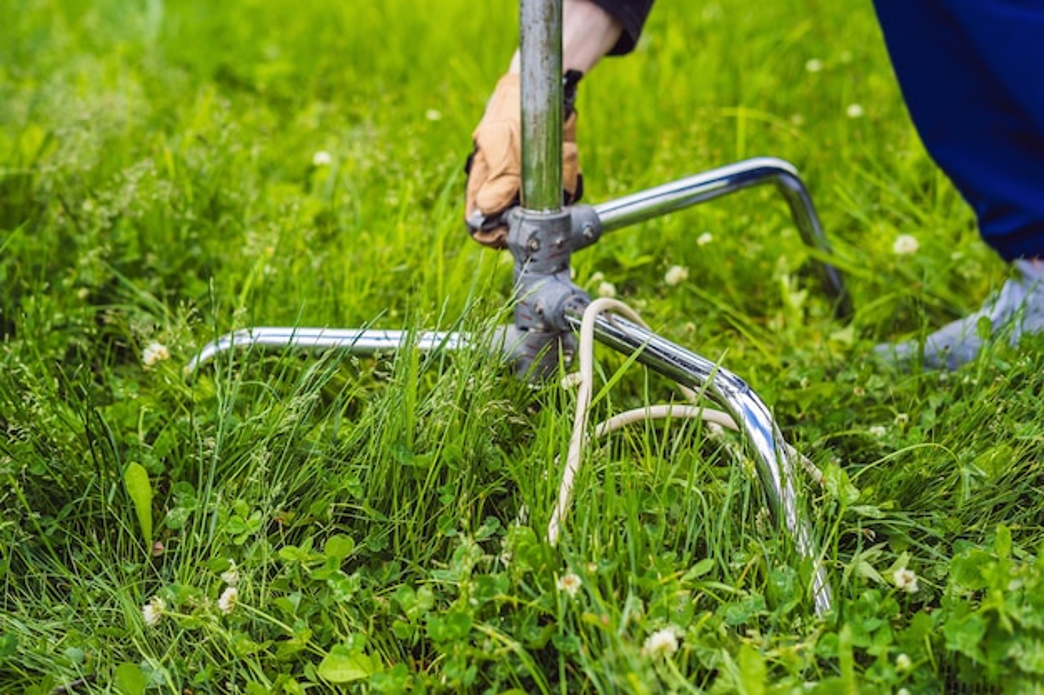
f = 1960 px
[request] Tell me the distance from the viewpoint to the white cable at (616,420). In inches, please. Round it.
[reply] 59in
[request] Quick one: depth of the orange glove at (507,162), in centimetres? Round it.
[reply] 162cm
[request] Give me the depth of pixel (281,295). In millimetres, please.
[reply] 1853mm
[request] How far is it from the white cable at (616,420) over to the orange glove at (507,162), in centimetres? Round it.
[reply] 25cm
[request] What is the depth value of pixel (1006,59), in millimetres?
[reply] 1640mm
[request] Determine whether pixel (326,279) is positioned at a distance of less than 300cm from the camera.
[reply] yep
